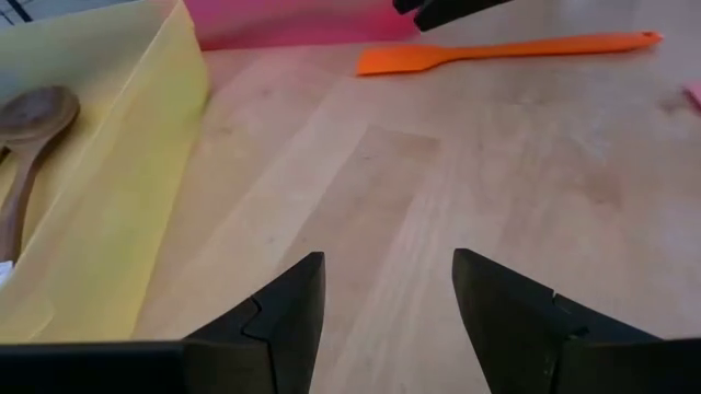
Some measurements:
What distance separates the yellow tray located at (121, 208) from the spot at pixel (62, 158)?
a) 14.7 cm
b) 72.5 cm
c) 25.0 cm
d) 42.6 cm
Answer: a
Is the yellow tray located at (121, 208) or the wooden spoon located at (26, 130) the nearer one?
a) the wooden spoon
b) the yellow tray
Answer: b
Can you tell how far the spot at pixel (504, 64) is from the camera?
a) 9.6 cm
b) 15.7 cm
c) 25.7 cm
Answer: c
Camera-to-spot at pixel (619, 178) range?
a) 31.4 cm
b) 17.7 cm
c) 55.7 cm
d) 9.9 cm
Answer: b
